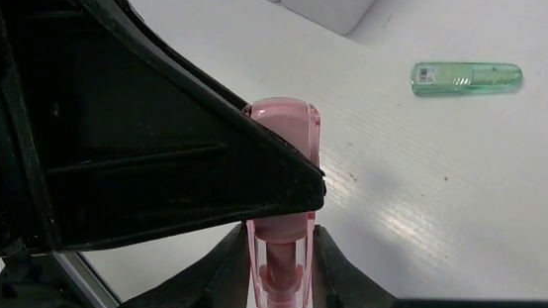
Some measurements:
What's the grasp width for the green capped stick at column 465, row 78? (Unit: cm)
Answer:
roughly 2.6 centimeters
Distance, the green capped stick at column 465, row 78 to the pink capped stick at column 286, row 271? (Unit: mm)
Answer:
roughly 254 millimeters
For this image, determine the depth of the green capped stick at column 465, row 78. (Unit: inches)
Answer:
roughly 12.5 inches
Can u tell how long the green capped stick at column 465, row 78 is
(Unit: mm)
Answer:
roughly 86 millimeters
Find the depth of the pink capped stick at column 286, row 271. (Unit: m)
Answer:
roughly 0.148 meters
